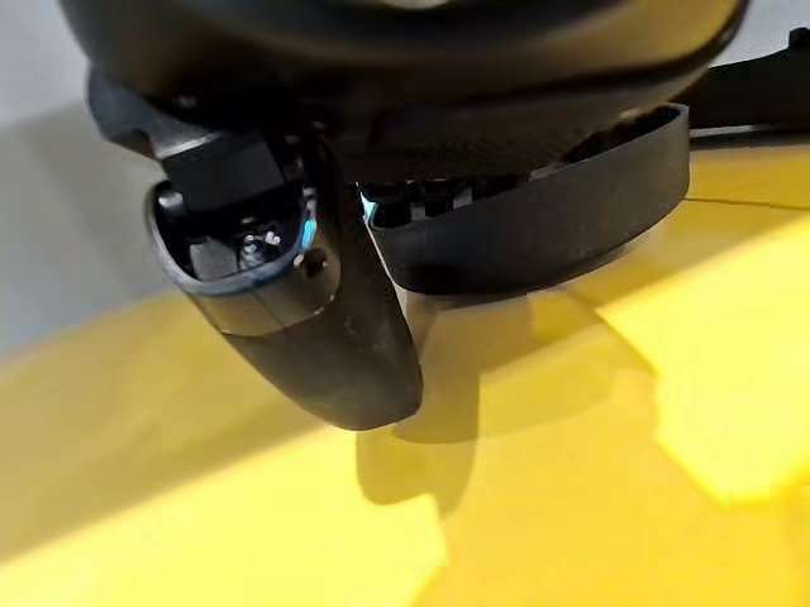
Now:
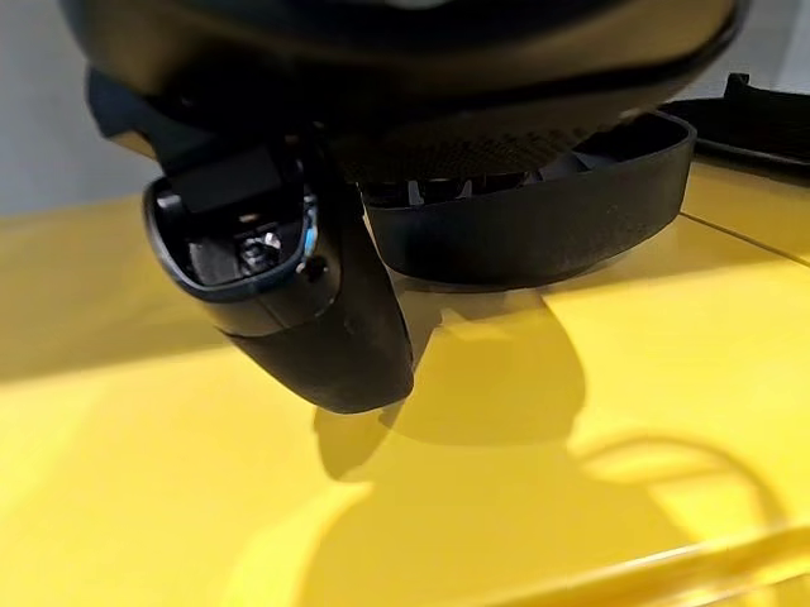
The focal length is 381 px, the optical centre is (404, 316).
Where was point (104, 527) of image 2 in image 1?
out of view
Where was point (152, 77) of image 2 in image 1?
on the gripper
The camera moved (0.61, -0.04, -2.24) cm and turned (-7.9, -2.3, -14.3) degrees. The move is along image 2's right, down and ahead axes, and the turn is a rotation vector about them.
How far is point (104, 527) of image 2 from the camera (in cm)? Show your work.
In image 1: out of view, so can't triangulate
Estimated depth ~ 9.8 cm
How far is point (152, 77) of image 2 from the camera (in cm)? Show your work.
In image 1: it moves with the camera, so can't triangulate
Estimated depth ~ 4.5 cm
